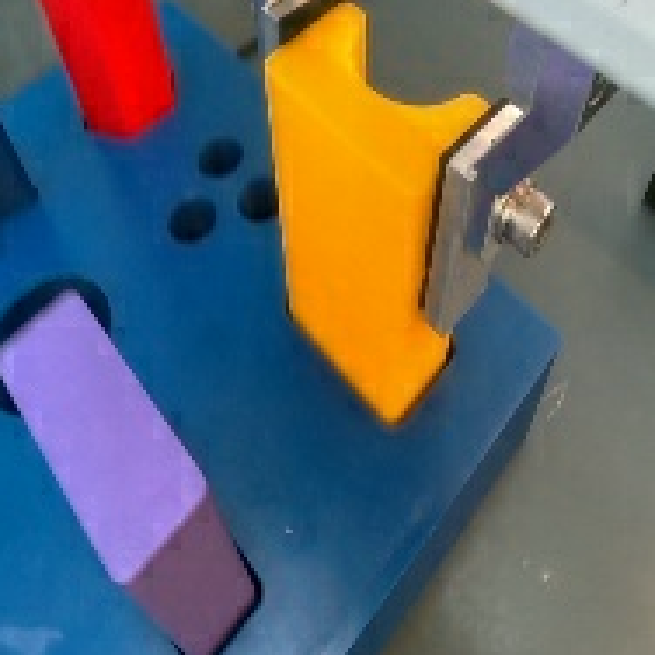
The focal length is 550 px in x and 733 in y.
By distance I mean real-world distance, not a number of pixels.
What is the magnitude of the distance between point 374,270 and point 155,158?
0.126 meters

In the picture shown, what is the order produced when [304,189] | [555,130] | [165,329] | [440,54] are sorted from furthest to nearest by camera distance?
[440,54], [165,329], [304,189], [555,130]

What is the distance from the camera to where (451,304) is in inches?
4.75

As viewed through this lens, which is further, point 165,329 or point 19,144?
point 19,144

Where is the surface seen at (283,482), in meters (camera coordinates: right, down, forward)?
(-0.012, 0.033, 0.153)

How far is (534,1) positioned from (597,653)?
0.535 ft

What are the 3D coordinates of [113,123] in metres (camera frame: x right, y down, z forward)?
(-0.085, -0.061, 0.218)

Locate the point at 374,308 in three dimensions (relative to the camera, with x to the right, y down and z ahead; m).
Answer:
(0.012, -0.004, 0.134)

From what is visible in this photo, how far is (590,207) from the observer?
26.1 cm

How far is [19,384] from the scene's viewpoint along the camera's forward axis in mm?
111

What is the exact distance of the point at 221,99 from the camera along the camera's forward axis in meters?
0.232

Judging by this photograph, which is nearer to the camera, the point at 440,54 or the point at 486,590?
the point at 486,590

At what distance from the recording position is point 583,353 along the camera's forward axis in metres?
0.224

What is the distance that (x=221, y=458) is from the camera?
15.7 centimetres

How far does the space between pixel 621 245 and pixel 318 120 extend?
7.45 inches

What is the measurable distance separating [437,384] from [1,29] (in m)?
0.253

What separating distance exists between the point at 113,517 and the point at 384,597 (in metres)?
0.071

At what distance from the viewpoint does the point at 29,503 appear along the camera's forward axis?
0.153 metres

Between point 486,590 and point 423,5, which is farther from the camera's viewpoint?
point 423,5

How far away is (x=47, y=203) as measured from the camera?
207 millimetres

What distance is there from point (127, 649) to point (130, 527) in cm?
5.2

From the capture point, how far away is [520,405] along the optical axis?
0.165 metres

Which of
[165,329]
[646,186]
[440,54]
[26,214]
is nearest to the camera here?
[165,329]
